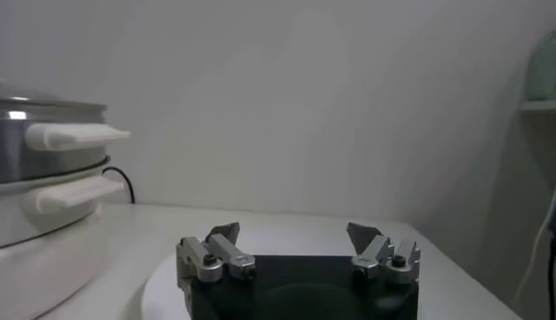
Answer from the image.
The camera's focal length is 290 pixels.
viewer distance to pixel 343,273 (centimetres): 14.9
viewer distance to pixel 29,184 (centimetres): 25.7
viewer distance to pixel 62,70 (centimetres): 62.1
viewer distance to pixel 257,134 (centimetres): 63.3
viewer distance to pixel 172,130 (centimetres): 63.5
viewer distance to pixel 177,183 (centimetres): 65.6
